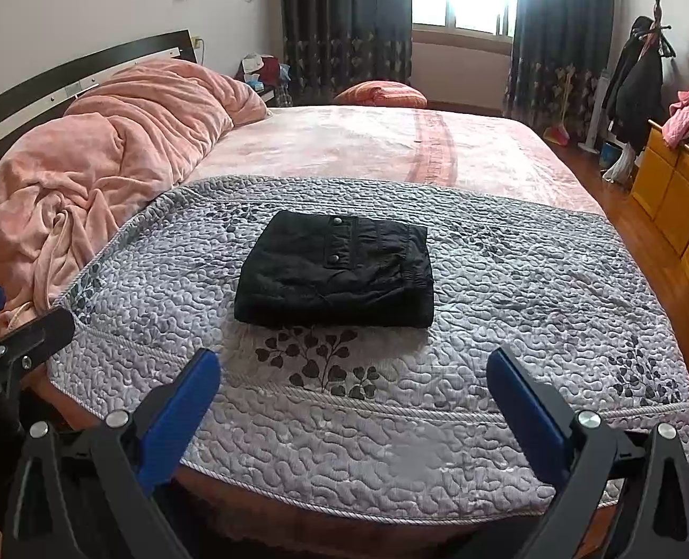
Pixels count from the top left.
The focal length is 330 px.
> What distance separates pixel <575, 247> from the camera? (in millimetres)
It's 645 millimetres away.
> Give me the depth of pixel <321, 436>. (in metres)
Depth: 0.410 metres.
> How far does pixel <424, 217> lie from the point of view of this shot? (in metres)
Estimated at 0.742 metres.
